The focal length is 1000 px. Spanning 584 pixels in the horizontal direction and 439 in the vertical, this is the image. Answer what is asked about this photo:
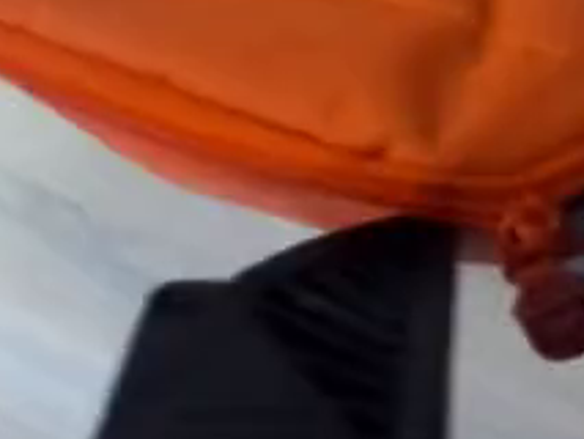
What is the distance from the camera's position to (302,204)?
0.712 ft

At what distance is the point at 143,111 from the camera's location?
0.676ft

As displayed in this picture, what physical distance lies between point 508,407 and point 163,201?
0.132 m

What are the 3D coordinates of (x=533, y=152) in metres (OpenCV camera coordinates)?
(0.049, -0.014, 0.201)

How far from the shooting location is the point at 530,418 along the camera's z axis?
0.925 feet

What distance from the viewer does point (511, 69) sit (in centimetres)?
19.6

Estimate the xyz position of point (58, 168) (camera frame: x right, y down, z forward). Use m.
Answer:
(-0.077, -0.018, 0.369)

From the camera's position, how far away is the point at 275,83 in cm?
19.9

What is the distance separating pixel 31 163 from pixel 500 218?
216 mm

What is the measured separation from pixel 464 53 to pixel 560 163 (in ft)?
0.099

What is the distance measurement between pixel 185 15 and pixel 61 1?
1.06 inches

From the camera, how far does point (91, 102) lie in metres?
0.212

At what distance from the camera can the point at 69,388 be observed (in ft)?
1.298

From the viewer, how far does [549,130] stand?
7.88 inches

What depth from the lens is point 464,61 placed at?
0.200 meters

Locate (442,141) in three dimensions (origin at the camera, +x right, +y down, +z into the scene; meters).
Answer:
(0.030, -0.016, 0.203)
